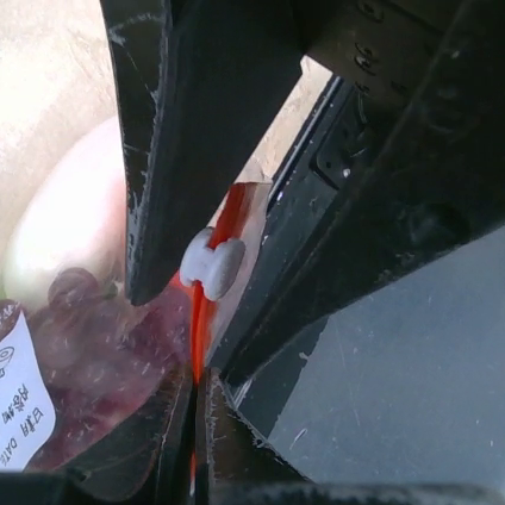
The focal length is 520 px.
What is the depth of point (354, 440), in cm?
52.7
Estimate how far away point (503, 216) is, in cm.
6.4
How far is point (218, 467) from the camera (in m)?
0.076
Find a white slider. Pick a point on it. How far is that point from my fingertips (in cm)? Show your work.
Where the fingertips would meet: at (197, 373), depth ≈ 14.8 cm
White slider: at (212, 265), depth ≈ 12.3 cm
Ahead = object depth − fingertip depth = 12.3 − 14.8 = -2.5 cm
Right of the fingertips ≈ 0.5 cm
Down from the fingertips ≈ -3.0 cm
Distance = √(ahead² + right² + down²) = √((-2.5)² + 0.5² + (-3.0)²) = 3.9 cm
